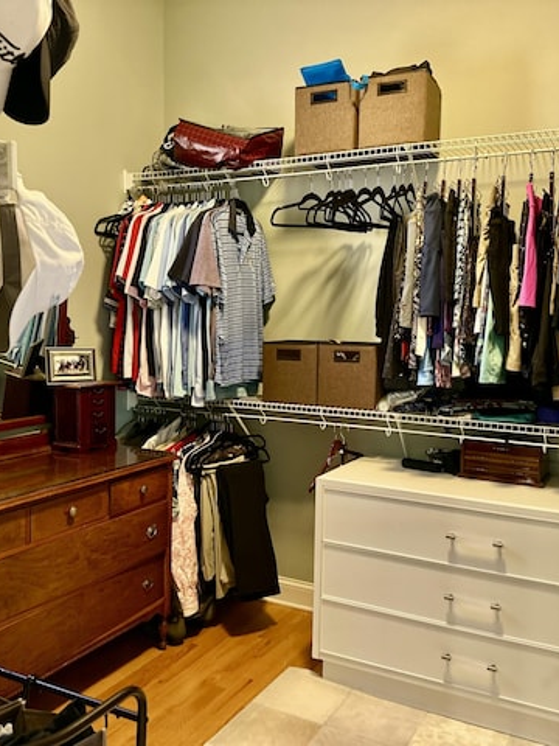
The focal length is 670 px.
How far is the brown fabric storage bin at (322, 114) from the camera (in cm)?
274.2
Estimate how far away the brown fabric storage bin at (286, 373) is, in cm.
283.6
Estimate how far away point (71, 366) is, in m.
2.768
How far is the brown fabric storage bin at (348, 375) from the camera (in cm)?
269.9
